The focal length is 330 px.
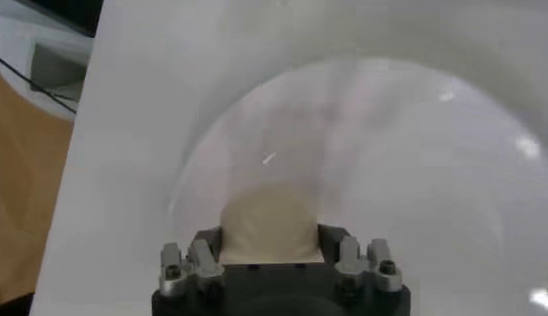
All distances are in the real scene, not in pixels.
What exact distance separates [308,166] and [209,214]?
0.294 feet

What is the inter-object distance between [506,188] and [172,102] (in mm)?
282

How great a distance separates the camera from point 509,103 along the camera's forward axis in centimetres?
27.8

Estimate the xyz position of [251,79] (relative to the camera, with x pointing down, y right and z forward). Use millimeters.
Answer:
(-67, -20, 284)

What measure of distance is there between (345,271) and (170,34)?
0.24 metres

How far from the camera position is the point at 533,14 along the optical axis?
0.922 feet

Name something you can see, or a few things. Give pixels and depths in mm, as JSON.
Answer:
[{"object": "plate", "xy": [420, 163], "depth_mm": 270}]

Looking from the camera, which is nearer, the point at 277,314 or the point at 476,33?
the point at 277,314

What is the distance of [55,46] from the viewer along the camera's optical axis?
818 mm

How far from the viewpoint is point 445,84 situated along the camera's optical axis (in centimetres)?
25.6

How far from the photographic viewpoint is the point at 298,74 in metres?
0.26

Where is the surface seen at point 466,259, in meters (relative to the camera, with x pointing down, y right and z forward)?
(0.081, 0.155, 0.266)

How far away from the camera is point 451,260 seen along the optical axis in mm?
267

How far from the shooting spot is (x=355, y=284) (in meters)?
0.15

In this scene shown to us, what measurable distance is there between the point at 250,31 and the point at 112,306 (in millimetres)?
266

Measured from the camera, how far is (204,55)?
0.28 meters

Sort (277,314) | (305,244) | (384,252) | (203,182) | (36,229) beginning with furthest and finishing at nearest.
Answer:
(36,229), (203,182), (305,244), (384,252), (277,314)

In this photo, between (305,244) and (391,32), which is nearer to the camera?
(305,244)
